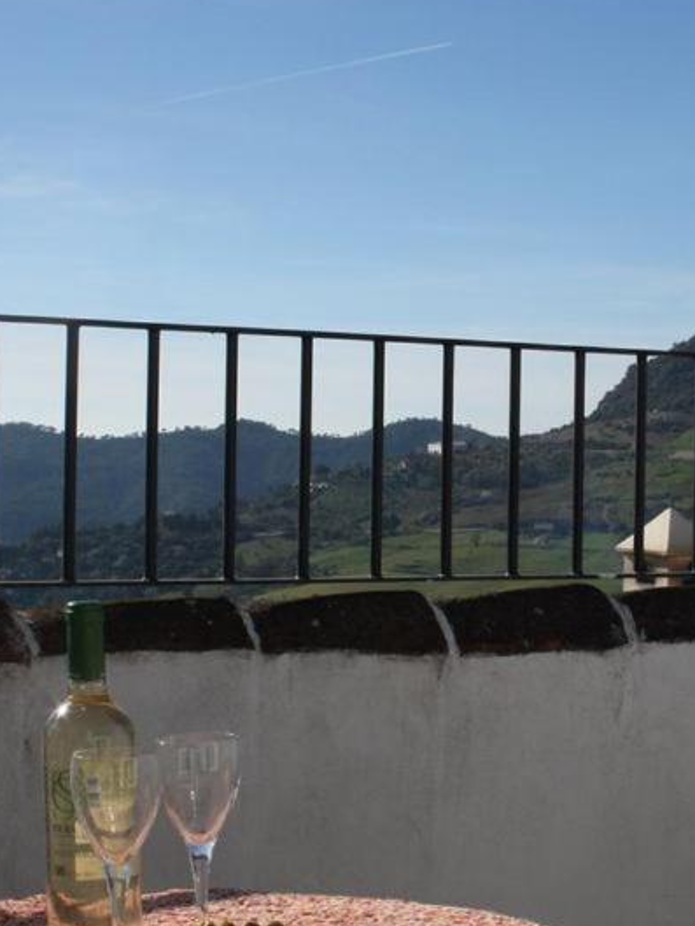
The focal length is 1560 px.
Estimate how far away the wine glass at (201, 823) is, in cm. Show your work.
Endpoints: (203, 732), (203, 919)
Physical size ~ 17.4 cm
Apparent size = 919 - 732 = 187 px
Depth = focal length * physical size / apparent size = 1560 * 17.4 / 187 = 145.2 cm
